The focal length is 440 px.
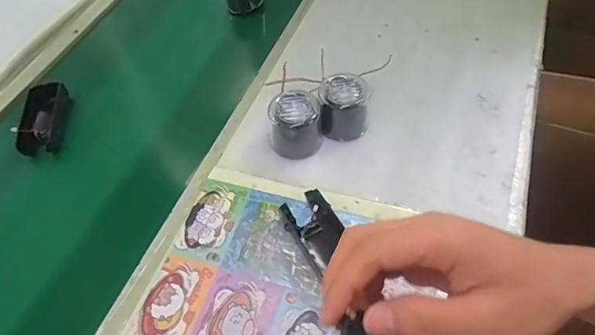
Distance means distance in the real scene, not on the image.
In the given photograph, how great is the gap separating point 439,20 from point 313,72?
21.1cm

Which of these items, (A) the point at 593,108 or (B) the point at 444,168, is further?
(A) the point at 593,108

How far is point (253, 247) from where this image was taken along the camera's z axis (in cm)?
43.2

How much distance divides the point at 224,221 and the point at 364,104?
0.197 m

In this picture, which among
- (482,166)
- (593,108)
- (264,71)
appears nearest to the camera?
(482,166)

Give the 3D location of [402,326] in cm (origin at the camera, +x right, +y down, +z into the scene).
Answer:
(5.2, 7.8, 21.6)

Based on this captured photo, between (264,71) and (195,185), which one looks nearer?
(195,185)

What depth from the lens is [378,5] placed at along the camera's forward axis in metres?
0.648

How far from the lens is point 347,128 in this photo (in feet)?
1.632

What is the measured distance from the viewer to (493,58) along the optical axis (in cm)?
56.1

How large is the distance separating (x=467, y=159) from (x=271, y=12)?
639mm

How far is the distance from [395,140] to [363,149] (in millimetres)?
40

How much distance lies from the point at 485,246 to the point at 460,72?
1.271 ft

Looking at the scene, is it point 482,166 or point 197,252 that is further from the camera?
point 482,166

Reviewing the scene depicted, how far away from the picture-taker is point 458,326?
214 mm

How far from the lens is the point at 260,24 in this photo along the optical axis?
0.722 meters

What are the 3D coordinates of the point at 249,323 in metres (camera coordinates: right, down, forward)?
(-0.042, 0.138, 0.388)

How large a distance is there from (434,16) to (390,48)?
3.78 inches

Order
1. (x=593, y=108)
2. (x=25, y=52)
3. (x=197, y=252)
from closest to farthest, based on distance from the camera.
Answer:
(x=197, y=252) → (x=25, y=52) → (x=593, y=108)

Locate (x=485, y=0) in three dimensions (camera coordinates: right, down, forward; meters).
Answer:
(0.270, -0.240, 0.629)

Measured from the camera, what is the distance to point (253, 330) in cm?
38.5

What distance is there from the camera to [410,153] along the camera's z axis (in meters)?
0.493

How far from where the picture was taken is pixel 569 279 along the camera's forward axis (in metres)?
0.221
